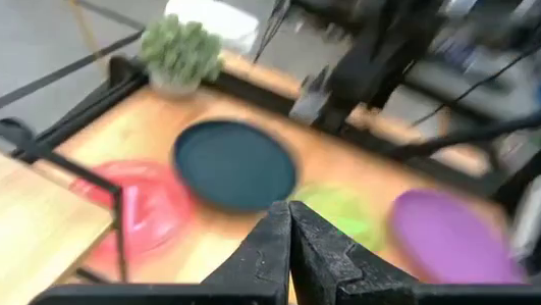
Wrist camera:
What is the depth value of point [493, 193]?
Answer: 0.663 meters
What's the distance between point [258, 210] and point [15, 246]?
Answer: 0.300 meters
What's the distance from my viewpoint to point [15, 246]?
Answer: 0.209 meters
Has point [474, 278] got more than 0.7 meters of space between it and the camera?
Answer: No
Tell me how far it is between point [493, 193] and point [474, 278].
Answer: 0.242 meters
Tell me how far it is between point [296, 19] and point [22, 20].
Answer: 2.247 meters
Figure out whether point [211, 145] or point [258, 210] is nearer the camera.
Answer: Point [258, 210]
